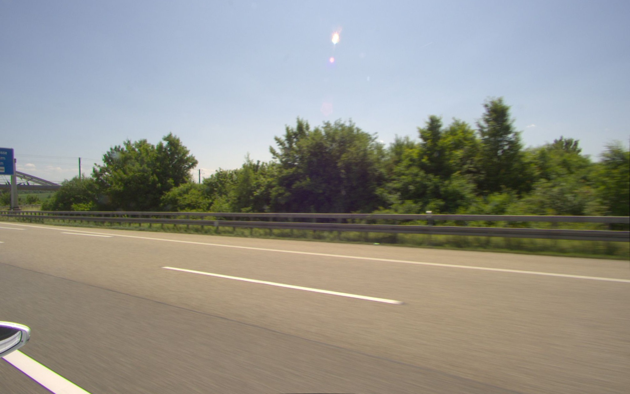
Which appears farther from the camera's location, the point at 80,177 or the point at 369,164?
the point at 80,177

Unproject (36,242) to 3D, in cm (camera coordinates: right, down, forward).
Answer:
(-1229, 168, 1418)

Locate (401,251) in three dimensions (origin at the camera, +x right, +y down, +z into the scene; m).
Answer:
(3.00, 1.63, 11.22)

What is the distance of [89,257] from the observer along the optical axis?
990cm

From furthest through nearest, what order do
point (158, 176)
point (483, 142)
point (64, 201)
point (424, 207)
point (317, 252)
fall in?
point (64, 201)
point (158, 176)
point (483, 142)
point (424, 207)
point (317, 252)

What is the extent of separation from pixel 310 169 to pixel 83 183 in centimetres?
2982

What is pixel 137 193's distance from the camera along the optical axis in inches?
1175

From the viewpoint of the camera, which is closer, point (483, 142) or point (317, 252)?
point (317, 252)

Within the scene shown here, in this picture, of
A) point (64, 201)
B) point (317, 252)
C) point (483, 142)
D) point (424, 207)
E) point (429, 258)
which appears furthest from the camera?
point (64, 201)

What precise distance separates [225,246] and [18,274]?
625cm

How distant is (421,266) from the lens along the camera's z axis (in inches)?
332

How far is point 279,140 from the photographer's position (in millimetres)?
22869

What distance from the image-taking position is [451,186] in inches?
641

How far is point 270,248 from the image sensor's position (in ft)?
40.3

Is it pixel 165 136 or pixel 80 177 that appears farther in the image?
pixel 80 177

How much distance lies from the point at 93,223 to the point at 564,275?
29.5 metres

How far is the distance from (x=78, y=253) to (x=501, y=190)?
18.3 meters

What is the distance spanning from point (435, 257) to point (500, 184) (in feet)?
38.0

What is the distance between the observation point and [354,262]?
8.97 metres

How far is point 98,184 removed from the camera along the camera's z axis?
32135mm

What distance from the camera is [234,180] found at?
2582 cm

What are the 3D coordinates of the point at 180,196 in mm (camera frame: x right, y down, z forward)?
(-11429, -570, 27345)

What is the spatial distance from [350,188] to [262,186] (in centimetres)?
706
